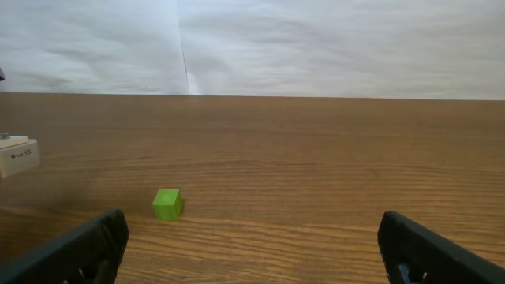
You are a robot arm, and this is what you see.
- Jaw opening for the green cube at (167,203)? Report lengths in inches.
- Roughly 1.3 in
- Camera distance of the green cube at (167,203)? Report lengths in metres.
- Roughly 0.305 m
